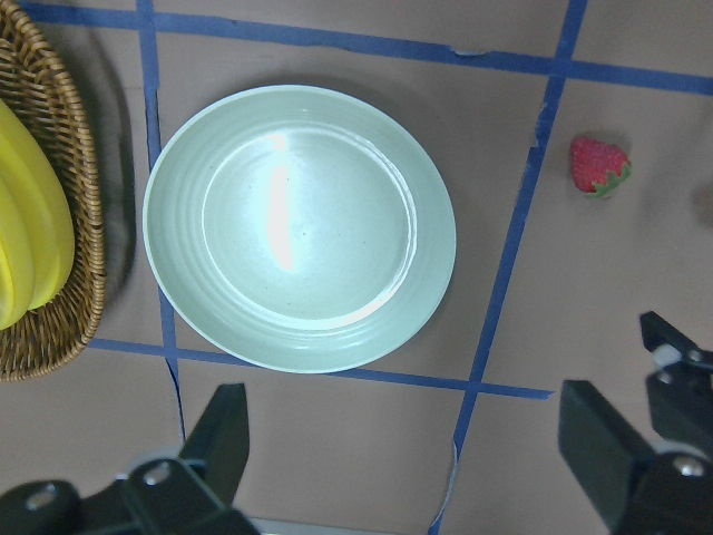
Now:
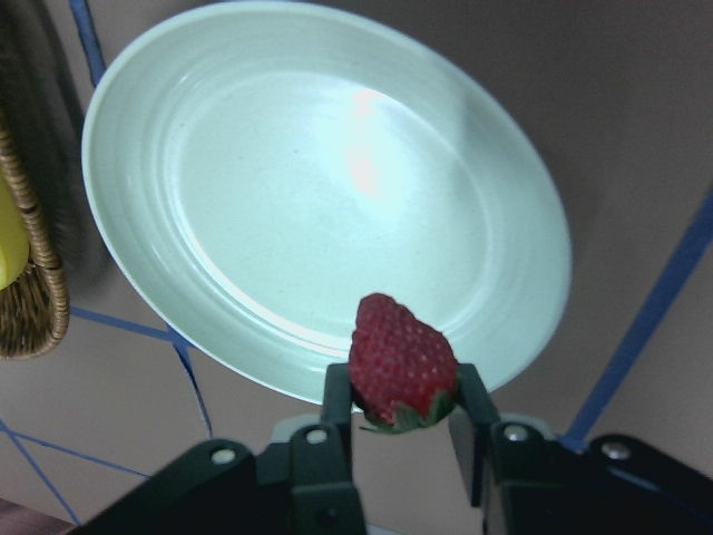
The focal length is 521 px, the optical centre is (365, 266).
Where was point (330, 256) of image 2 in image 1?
[305, 254]
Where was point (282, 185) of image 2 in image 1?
[276, 204]
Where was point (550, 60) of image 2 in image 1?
[431, 121]
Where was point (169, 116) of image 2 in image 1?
[206, 160]
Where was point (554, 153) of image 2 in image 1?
[438, 172]
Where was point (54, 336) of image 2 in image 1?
[82, 341]
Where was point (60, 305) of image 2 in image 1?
[98, 309]
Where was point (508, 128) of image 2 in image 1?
[415, 151]
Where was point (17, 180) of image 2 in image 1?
[95, 203]
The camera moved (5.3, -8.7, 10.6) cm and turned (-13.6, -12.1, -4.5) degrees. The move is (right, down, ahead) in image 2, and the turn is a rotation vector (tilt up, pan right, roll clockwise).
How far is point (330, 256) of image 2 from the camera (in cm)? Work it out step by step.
Same point in image 1: (305, 254)
Lens distortion: small
Without the rotation = (305, 254) rotated by (13.6, 12.1, 4.5) degrees = (422, 126)
Disparity in y = 126 - 256 = -130 px
Pixels from centre = 126 - 266 = -140 px
Depth = (focal length * move down - pixels from centre * move ahead) / disparity = (521 * (-8.7) - (-140) * 10.6) / (-130) = (-4532.7 - (-1484)) / (-130) = -3048.7 / (-130) = 23.5 cm
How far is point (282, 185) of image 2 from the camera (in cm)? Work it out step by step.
Same point in image 1: (276, 204)
Lens distortion: small
Without the rotation = (276, 204) rotated by (13.6, 12.1, 4.5) degrees = (396, 71)
Disparity in x = 396 - 282 = 114 px
Pixels from centre = 396 - 365 = 31 px
Depth = (focal length * move right - pixels from centre * move ahead) / disparity = (521 * 5.3 - 31 * 10.6) / 114 = (2761.3 - 328.6) / 114 = 2432.7 / 114 = 21.3 cm
